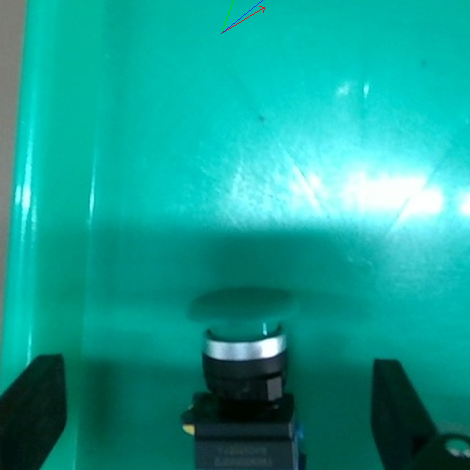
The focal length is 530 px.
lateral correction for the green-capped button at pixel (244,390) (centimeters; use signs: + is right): 0.6
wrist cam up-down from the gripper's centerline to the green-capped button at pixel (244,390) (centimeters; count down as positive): 0.8
